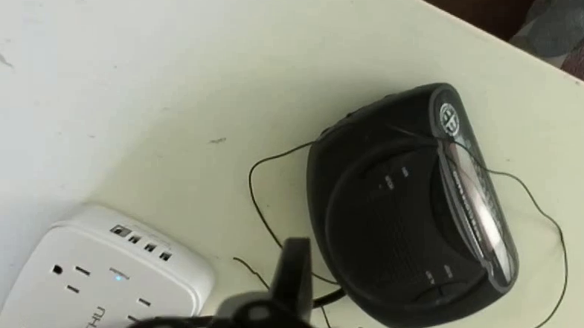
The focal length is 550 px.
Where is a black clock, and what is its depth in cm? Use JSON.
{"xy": [399, 215], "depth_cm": 29.2}
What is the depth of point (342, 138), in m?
0.295
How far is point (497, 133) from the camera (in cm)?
33.4
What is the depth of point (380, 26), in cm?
31.8
